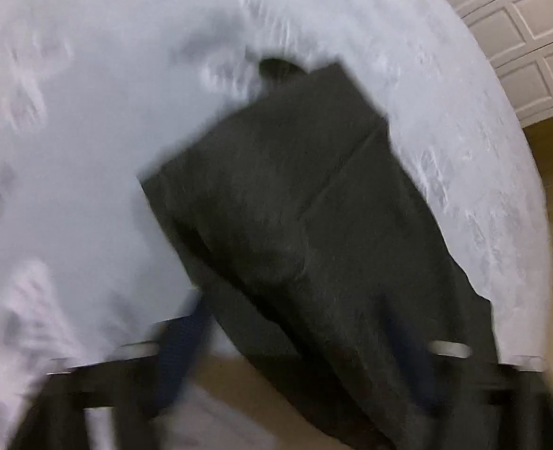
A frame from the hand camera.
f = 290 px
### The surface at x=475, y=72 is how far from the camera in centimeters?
62.5

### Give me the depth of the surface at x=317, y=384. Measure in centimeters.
15.0

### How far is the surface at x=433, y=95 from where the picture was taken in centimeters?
35.9

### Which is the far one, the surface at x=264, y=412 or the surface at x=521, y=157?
surface at x=521, y=157

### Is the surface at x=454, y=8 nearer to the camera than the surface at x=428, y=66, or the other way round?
surface at x=428, y=66

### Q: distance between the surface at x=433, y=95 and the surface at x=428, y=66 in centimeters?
8.0

